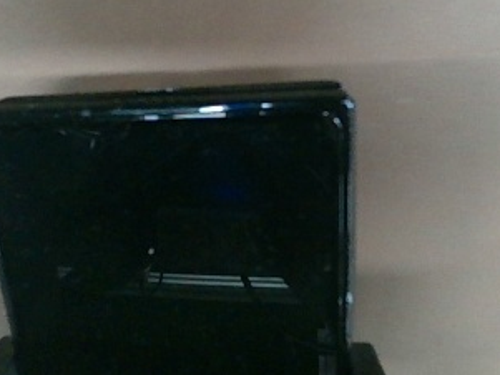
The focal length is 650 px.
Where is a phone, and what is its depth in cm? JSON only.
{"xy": [170, 224], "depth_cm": 12.4}
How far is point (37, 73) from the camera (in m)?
0.149
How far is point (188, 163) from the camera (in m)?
0.120
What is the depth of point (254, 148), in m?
0.118
